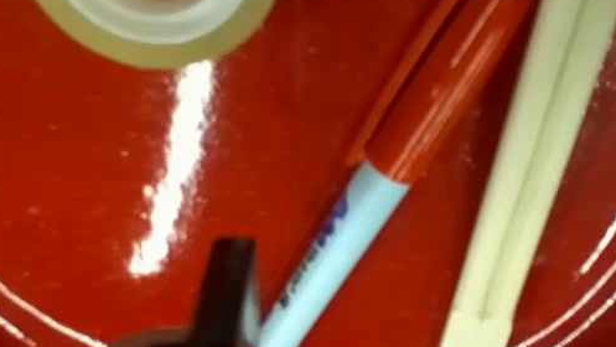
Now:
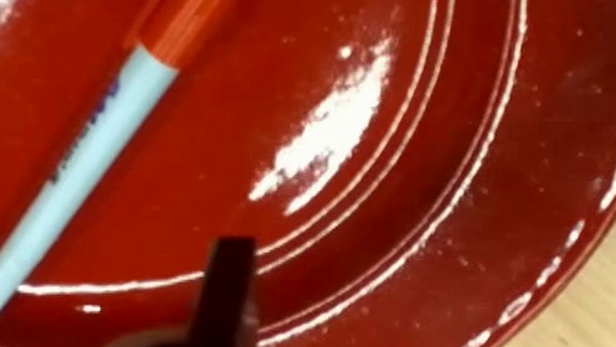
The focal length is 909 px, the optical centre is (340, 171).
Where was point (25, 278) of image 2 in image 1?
out of view
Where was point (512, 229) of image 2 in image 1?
out of view
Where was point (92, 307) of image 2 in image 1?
out of view
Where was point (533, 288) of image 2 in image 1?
out of view
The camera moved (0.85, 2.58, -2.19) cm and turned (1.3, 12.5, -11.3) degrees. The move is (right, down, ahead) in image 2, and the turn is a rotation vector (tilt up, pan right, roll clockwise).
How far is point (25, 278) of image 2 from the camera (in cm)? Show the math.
In image 1: out of view, so can't triangulate
Estimated depth ~ 22.8 cm
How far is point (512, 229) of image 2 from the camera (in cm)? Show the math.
In image 1: out of view, so can't triangulate
Estimated depth ~ 21.4 cm
